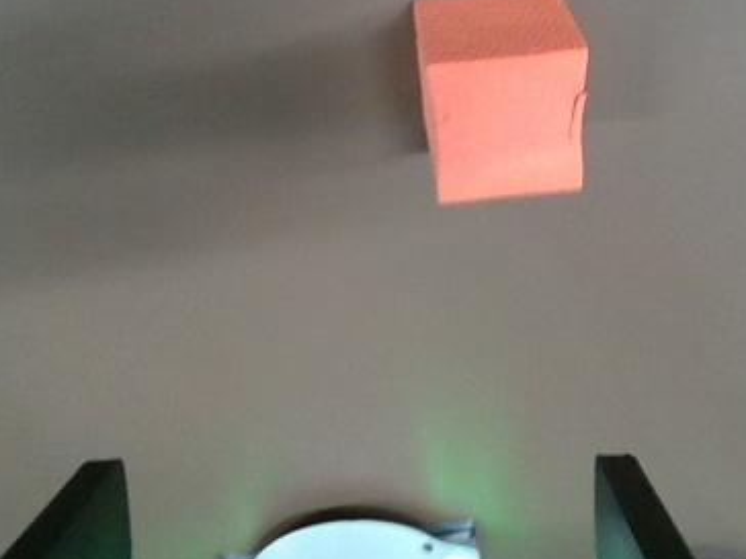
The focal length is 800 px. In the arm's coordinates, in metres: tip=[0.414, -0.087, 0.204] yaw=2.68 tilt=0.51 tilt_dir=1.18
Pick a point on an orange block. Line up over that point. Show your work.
Orange block: at (503, 54)
Spot straight below the gripper: (361, 24)
Error right in the image ≈ 0.053 m
Error up in the image ≈ 0.008 m (measured parallel to the ground, though from here the point appears below the landing spot)
Image right, in the arm's axes = (cos(yaw), sin(yaw)) = (cos(2.68), sin(2.68)) = (-0.895, 0.445)
Image up, in the arm's axes = (-sin(yaw), cos(yaw)) = (-0.445, -0.895)
Move = error right * image right + error up * image up = 0.053 * (-0.895, 0.445) + 0.008 * (-0.445, -0.895) = (-0.051, 0.016) m
New position = tip + move = (0.414, -0.087) + (-0.051, 0.016) = (0.363, -0.071) m
Distance to move = sqrt((-0.051)^2 + 0.016^2) = 0.053 m
Lined up before the move (within 0.02 m)? 0.053 >= 0.02, so no
